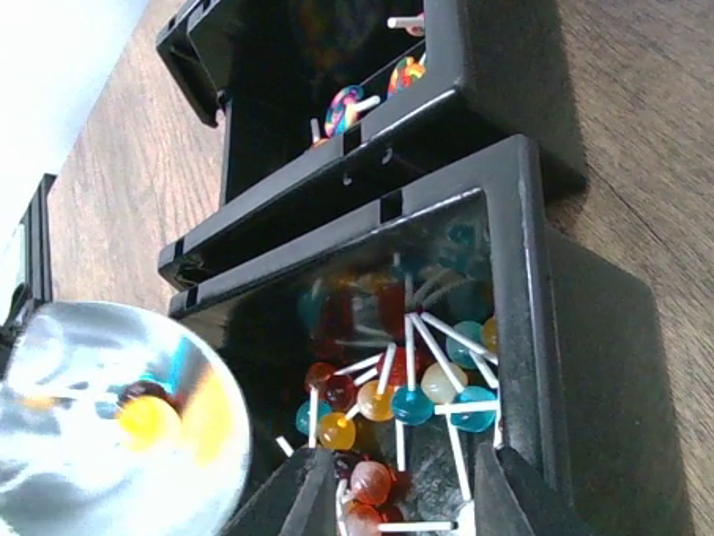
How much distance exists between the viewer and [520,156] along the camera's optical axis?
0.377ft

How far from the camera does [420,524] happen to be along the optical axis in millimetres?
198

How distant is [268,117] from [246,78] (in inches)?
0.91

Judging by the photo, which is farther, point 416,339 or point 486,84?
point 416,339

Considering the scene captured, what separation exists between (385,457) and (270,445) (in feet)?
0.16

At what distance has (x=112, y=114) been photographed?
1.977 ft

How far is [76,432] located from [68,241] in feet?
1.55

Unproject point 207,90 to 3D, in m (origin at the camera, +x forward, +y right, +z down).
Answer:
(0.323, -0.077, -0.092)

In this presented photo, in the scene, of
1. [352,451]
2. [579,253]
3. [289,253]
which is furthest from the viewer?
[352,451]

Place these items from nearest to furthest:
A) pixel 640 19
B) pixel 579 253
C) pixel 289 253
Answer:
pixel 579 253, pixel 289 253, pixel 640 19

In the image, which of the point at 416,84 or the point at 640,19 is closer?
the point at 416,84

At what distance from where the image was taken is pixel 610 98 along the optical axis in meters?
0.19

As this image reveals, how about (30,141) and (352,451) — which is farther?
(30,141)

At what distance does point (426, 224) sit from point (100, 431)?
0.12 meters

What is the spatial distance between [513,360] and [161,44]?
0.26 meters

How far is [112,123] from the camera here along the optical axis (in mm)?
593

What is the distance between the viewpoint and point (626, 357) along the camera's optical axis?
0.455 feet

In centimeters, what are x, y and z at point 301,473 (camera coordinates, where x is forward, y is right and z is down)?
(7.9, -0.7, 2.6)

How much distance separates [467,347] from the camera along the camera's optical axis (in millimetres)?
186

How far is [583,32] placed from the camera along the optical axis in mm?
207

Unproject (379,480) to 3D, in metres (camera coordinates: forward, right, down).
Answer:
(0.210, 0.008, 0.072)

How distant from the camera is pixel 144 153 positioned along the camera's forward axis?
50.9 centimetres

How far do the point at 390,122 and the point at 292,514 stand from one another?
10.0 centimetres
